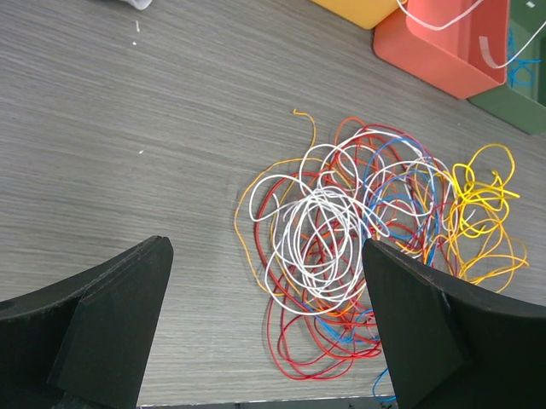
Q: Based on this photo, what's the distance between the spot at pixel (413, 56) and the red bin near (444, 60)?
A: It comes to 38 mm.
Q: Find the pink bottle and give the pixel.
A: This photo doesn't show any pink bottle.
